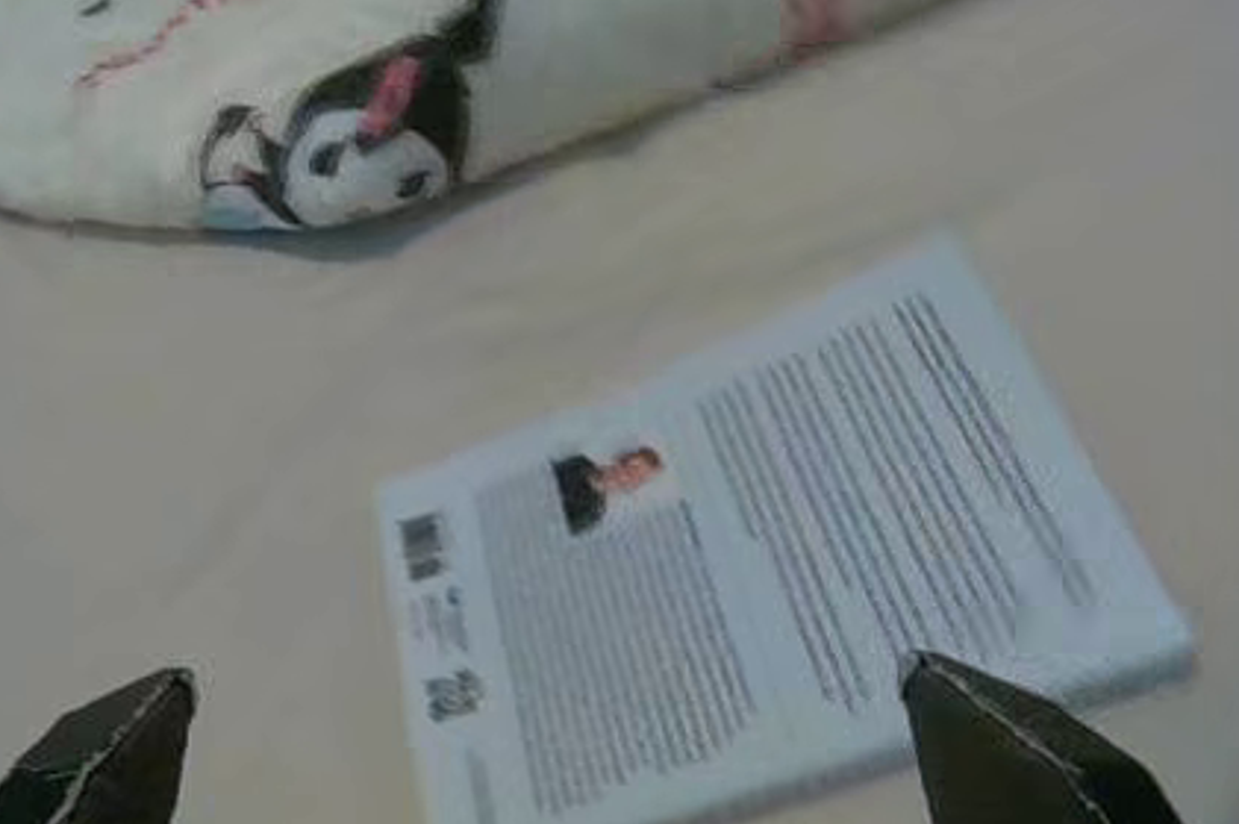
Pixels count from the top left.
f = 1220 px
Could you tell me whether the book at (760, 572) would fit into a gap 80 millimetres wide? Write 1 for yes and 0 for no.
0
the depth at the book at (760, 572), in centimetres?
34 centimetres.
